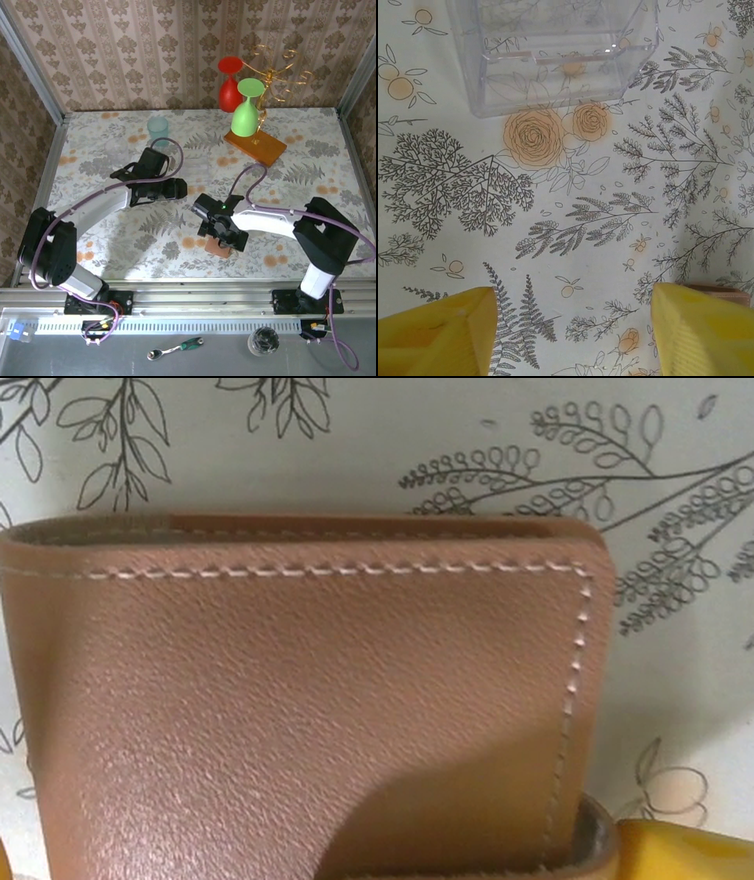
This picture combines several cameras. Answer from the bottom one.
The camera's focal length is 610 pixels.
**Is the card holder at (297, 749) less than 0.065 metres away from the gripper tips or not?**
Yep.

